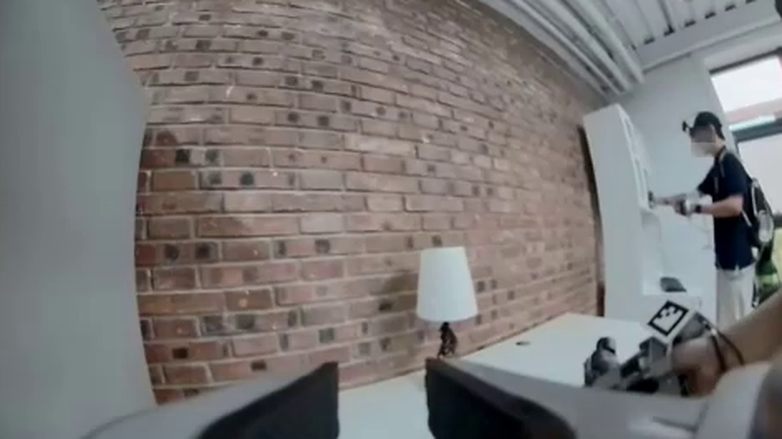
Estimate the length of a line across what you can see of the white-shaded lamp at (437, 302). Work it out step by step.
Actual span ≈ 14.3 cm
Endpoints: (417, 305), (475, 298)
Span in pixels = √((475 - 417)² + (305 - 298)²) = 58 px
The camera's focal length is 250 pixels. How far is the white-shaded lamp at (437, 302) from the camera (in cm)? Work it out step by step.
Depth = focal length × actual span / span in pixels = 250 × 14.3 / 58 = 61.6 cm
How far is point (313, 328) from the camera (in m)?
0.606
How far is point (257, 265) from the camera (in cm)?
56.6
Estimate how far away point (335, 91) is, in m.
0.670
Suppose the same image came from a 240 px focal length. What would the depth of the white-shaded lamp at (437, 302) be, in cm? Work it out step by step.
Depth = focal length × actual span / span in pixels = 240 × 14.3 / 58 = 59.2 cm
